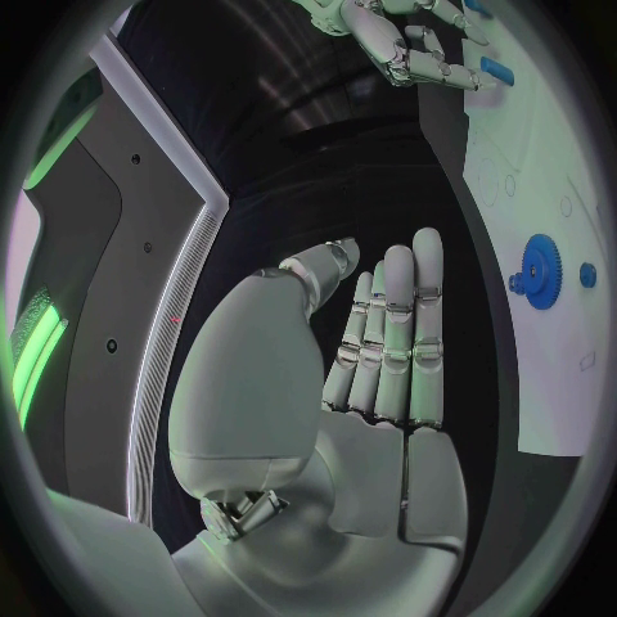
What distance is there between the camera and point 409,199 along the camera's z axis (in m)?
0.764

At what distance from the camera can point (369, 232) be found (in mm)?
817

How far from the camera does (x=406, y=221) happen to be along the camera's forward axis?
744mm

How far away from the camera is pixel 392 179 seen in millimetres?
837

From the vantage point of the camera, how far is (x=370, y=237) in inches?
31.76

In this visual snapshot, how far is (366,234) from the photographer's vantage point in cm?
81.9

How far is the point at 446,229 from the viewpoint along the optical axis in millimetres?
645
